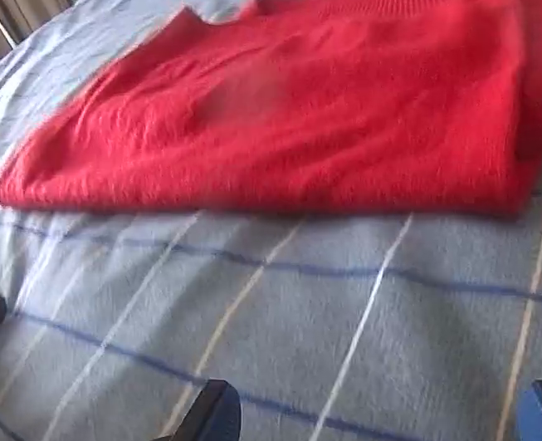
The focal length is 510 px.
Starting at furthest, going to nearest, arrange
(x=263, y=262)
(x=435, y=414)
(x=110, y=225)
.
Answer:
(x=110, y=225) > (x=263, y=262) > (x=435, y=414)

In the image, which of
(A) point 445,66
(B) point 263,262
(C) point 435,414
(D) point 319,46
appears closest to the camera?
(C) point 435,414

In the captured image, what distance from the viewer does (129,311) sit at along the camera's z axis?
0.644 feet

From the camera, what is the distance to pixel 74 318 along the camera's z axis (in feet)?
0.688

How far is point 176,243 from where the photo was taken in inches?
8.59

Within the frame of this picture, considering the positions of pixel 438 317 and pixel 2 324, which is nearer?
pixel 438 317

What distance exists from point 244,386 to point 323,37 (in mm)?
230

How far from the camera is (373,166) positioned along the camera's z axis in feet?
0.629

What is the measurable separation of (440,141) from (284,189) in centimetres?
6.4

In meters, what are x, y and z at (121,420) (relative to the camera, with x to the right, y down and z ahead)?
(-0.053, 0.066, 0.159)

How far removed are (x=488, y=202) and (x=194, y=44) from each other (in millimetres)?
332

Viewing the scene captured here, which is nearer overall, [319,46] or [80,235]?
[80,235]

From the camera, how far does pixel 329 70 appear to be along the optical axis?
10.01 inches

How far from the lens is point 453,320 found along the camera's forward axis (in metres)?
0.138

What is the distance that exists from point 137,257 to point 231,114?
0.093 m

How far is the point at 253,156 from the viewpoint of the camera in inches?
8.92

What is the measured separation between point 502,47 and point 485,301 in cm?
15.0

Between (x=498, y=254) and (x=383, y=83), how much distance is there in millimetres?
120

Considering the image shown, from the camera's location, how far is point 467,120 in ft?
0.607

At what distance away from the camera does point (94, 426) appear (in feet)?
0.532

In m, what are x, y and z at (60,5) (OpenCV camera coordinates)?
(-0.998, -0.968, 2.046)

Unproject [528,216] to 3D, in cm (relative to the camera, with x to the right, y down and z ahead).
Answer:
(8.4, -0.2, 15.3)

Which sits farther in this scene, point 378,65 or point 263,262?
point 378,65
